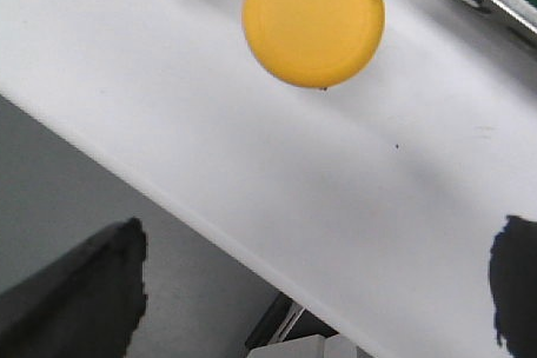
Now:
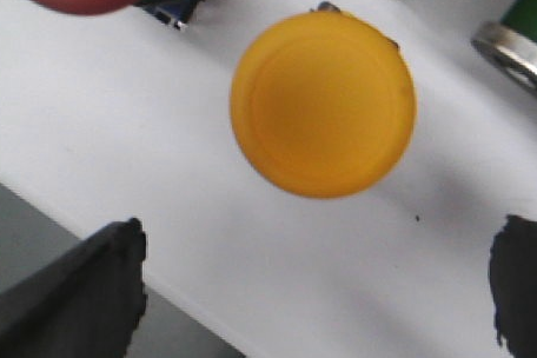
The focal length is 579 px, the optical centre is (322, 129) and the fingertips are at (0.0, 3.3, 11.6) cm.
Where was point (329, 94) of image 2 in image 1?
[318, 2]
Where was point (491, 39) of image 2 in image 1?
out of view
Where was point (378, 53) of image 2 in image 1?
out of view
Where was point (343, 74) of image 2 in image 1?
out of view
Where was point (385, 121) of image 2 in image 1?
[361, 23]
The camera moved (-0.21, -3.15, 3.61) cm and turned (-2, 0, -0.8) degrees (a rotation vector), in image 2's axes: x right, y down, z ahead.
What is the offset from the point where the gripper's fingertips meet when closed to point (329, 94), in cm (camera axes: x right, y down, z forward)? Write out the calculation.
Match in image 1: (318, 2)
Lens distortion: small
With the camera's turn undone = (318, 2) rotated by (2, 0, 0.8) degrees = (320, -19)
Disparity in y = -19 - 94 = -113 px
Pixels from centre = -19 - 129 = -148 px
Depth = (focal length * move down - pixels from centre * move ahead) / disparity = (579 * (-3.15) - (-148) * 3.61) / (-113) = (-1823.85 - (-534.28)) / (-113) = -1289.57 / (-113) = 11.4 cm
Right of the camera = (x - centre x) * depth / focal length = (329 - 322) * 11.4 / 579 = 0.1 cm
Down from the camera = (y - centre y) * depth / focal length = (94 - 129) * 11.4 / 579 = -0.7 cm
Offset = (right, down, depth) - fingertips = (0.1, -0.7, 11.4) - (0.0, 3.3, 11.6) = (0.1, -4.0, -0.2) cm
Between the fingers? no
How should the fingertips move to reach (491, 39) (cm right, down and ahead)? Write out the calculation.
Match in image 1: out of view, so can't triangulate
Depth ~ 12.5 cm
Right of the camera = (x - centre x) * depth / focal length = (491 - 322) * 12.5 / 579 = 3.6 cm
Down from the camera = (y - centre y) * depth / focal length = (39 - 129) * 12.5 / 579 = -1.9 cm
Offset = (right, down, depth) - fingertips = (3.6, -1.9, 12.5) - (0.0, 3.3, 11.6) = (3.6, -5.2, 0.9) cm
Between the fingers? no
